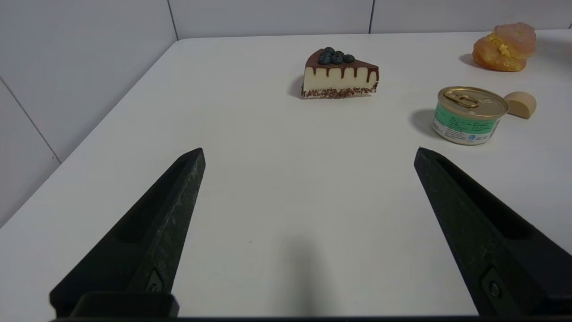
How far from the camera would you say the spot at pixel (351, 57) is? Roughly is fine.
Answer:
About 14in from the camera.
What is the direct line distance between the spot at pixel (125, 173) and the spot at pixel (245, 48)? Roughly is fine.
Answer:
14in or so.
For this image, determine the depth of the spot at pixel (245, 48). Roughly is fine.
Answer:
I'd estimate 21in.
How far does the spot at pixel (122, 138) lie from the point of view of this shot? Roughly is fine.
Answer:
It's roughly 13in from the lens.
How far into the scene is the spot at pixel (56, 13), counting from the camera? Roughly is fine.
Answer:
It's 12in away.
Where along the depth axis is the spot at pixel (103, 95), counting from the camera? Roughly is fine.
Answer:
15in from the camera.
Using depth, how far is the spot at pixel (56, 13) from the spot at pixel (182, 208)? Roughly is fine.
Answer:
Somewhere around 13in.
